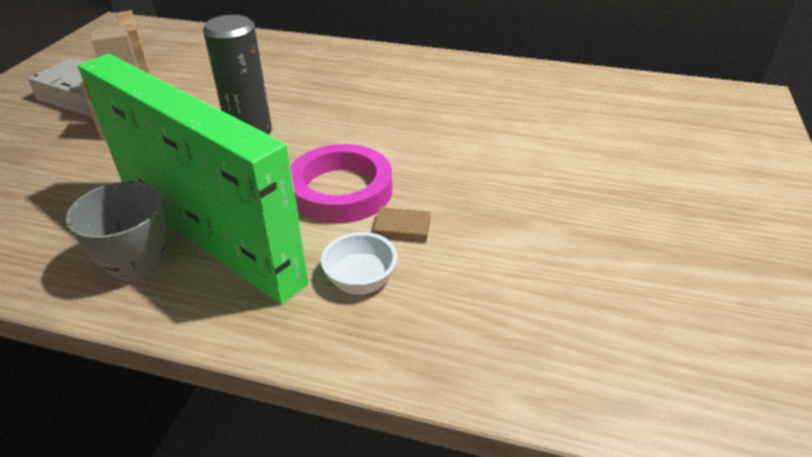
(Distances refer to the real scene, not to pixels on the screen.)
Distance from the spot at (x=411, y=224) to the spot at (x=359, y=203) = 5.4 centimeters
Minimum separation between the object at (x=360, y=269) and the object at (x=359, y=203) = 4.1 centimeters
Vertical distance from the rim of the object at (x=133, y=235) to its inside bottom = 6.0 centimeters
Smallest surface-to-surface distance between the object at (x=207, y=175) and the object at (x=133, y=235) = 1.1 centimeters
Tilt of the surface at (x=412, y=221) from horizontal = 0°
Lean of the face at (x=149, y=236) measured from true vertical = 8°
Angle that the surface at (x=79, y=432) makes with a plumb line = 0°
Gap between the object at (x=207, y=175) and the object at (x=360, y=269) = 1.3 centimeters
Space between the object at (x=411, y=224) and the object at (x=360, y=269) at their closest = 1.9 centimeters
